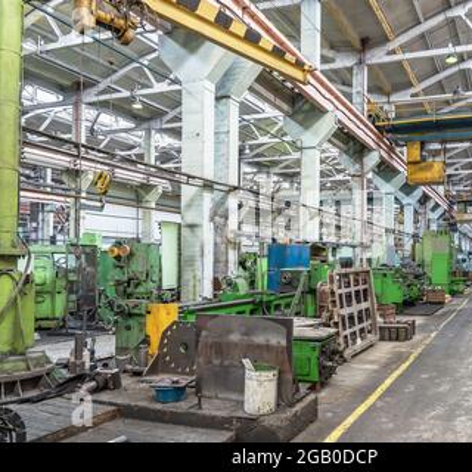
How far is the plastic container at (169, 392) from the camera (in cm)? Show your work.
Opposite edges: (151, 386), (187, 386)
Actual size ≈ 35.1 cm
Size in the image = 187 - 151 = 36 px
Focal length ≈ 490 px
Depth = focal length * actual size / size in the image = 490 * 35.1 / 36 = 477.8 cm
